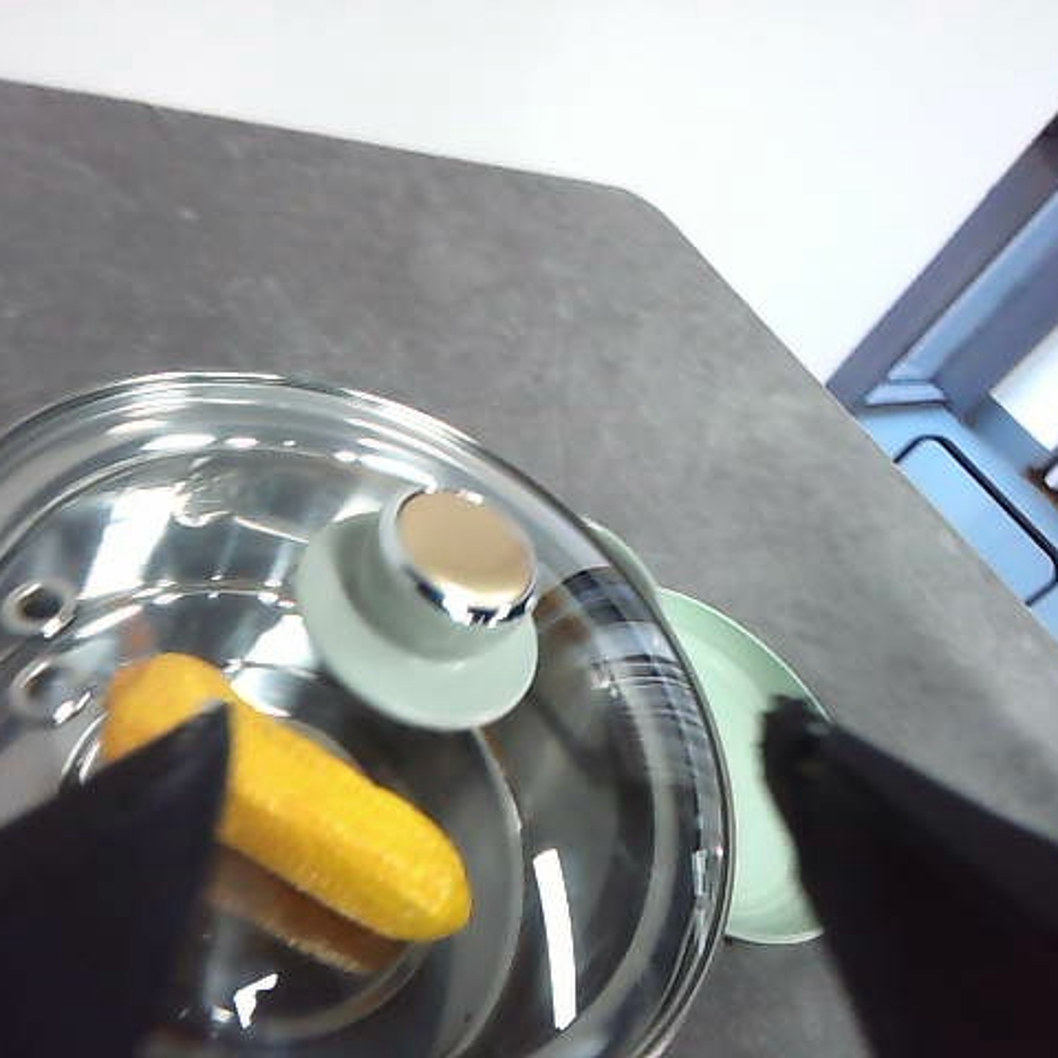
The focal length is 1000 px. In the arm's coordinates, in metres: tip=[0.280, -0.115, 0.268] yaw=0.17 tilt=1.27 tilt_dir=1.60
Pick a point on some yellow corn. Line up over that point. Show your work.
Yellow corn: at (298, 803)
Spot straight below the gripper: below the picture
Gap right in the picture ≈ 0.007 m
Gap up in the picture ≈ 0.093 m
Picture right, in the arm's axes = (cos(yaw), sin(yaw)) = (cos(0.17), sin(0.17)) = (0.986, 0.169)
Picture up, in the arm's axes = (-sin(yaw), cos(yaw)) = (-0.169, 0.986)
Move = gap right × picture right + gap up × picture up = 0.007 × (0.986, 0.169) + 0.093 × (-0.169, 0.986) = (-0.009, 0.093) m
New position = tip + move = (0.280, -0.115) + (-0.009, 0.093) = (0.271, -0.022) m
Distance to move = √((-0.009)² + 0.093²) = 0.093 m
Lined up before the move (within 0.02 m)? 0.093 ≥ 0.02, so no
